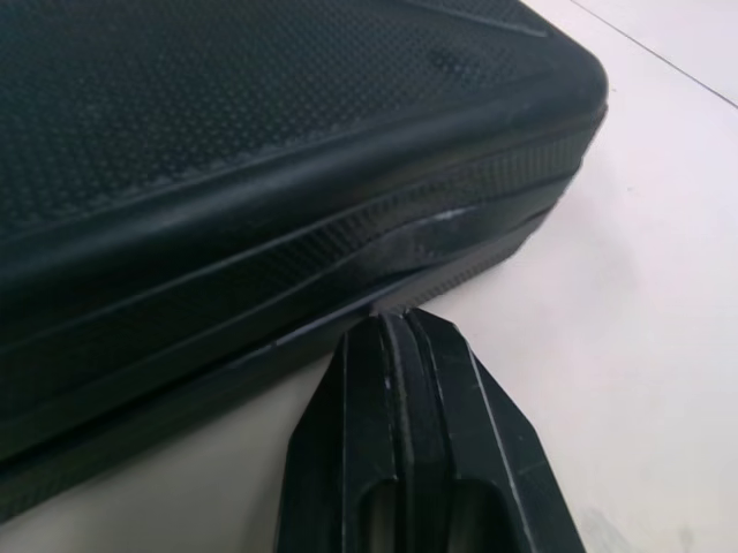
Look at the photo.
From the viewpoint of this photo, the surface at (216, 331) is 69mm away.
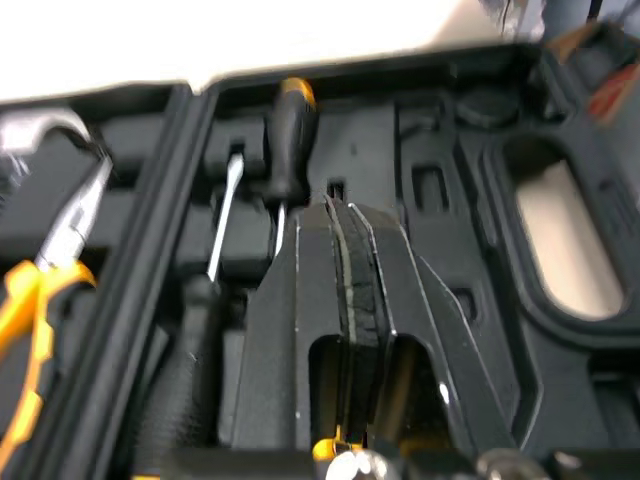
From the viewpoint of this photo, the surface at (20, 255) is 178mm away.
